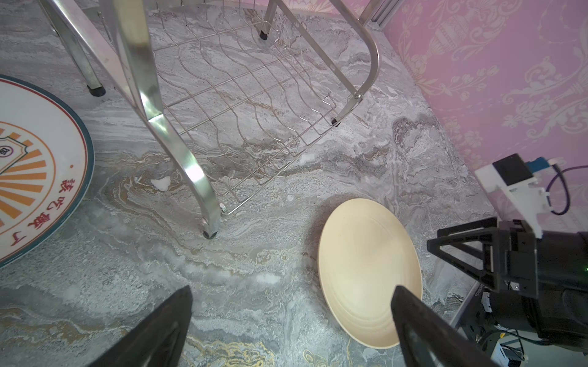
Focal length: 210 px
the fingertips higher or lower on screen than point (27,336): higher
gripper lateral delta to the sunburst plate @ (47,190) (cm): 25.1 left
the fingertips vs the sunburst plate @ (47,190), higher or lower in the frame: lower
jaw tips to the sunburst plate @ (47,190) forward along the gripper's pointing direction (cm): 12.2
